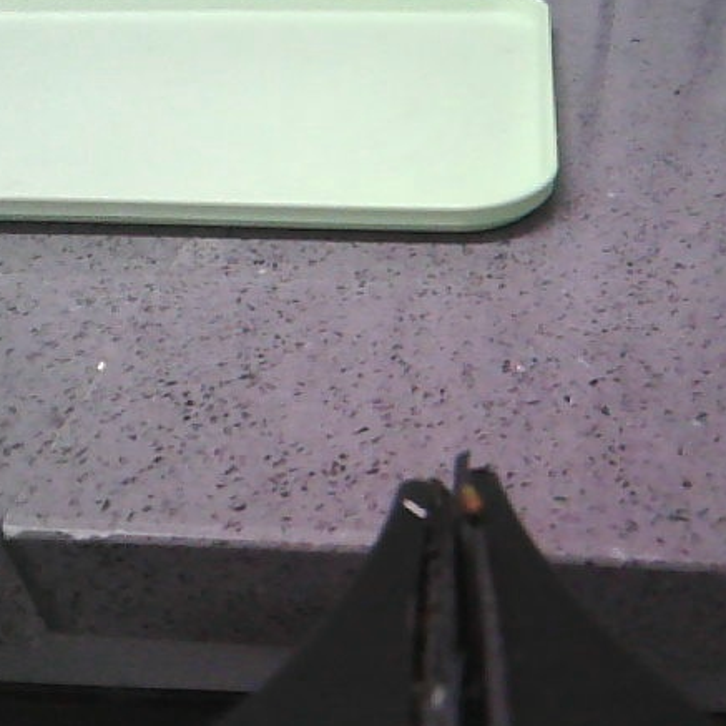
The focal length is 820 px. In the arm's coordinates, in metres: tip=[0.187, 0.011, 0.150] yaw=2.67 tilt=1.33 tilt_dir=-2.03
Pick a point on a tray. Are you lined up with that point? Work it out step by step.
Tray: at (291, 110)
Where the gripper would land, going straight down: (471, 723)
Error right in the picture ≈ -0.071 m
Error up in the picture ≈ 0.280 m
Picture right, in the arm's axes = (cos(yaw), sin(yaw)) = (cos(2.67), sin(2.67)) = (-0.891, 0.454)
Picture up, in the arm's axes = (-sin(yaw), cos(yaw)) = (-0.454, -0.891)
Move = error right * picture right + error up * picture up = -0.071 * (-0.891, 0.454) + 0.280 * (-0.454, -0.891) = (-0.064, -0.282) m
Target = tip + move = (0.187, 0.011) + (-0.064, -0.282) = (0.123, -0.271) m
Length of the move = sqrt((-0.064)^2 + (-0.282)^2) = 0.289 m
Lined up (within 0.02 m)? 0.289 >= 0.02, so no
